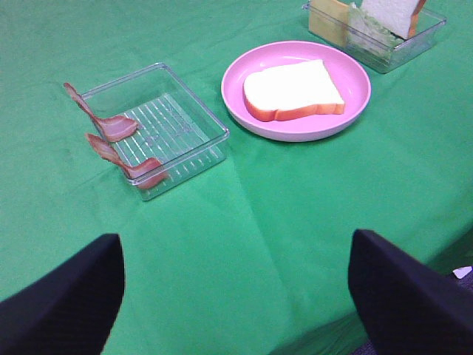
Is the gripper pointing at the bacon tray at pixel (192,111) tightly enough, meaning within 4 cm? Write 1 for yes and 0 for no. 0
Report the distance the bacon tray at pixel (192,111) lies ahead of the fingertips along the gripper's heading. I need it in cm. roughly 41.0 cm
